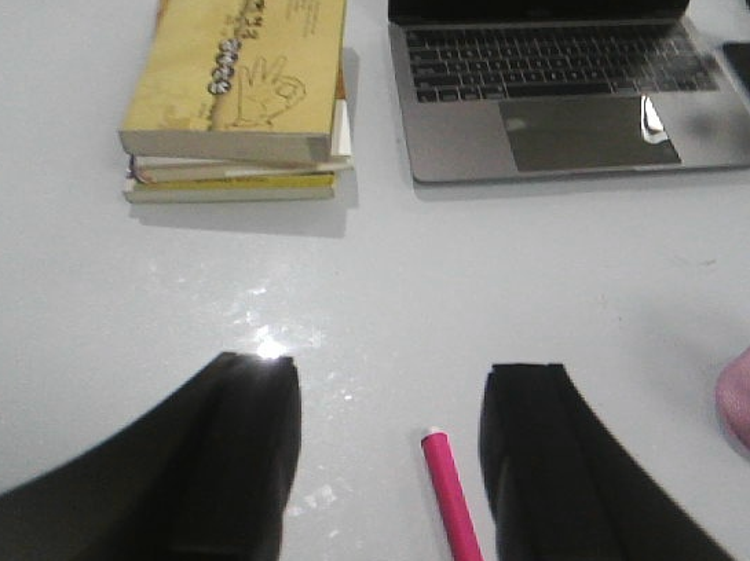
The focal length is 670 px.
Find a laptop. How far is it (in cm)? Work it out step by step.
Position in the image: (547, 63)
Opposite edges: (394, 67), (711, 55)
Size in the image = sqrt((711 - 394)^2 + (67 - 55)^2) = 317 px
Actual size ≈ 29.8 cm
Depth = focal length * actual size / size in the image = 670 * 29.8 / 317 = 63.0 cm
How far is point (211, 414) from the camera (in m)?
0.100
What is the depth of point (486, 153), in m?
0.543
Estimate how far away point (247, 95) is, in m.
0.486
